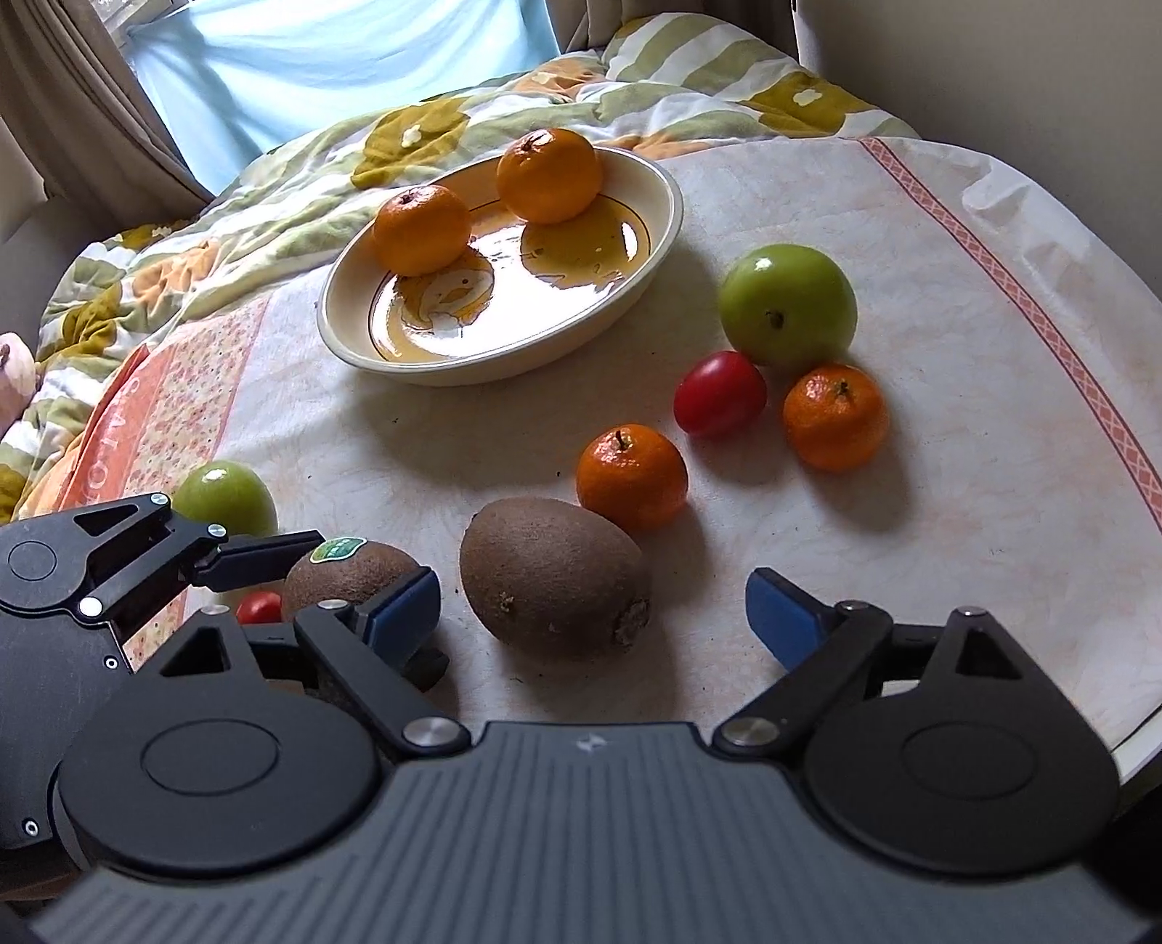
If you rotated the image a full 360 degrees, which side of the plain kiwi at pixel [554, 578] would the green apple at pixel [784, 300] be on, left or right?

right

Moving from the plain kiwi to the green apple, does the horizontal pixel coordinate increase?

yes

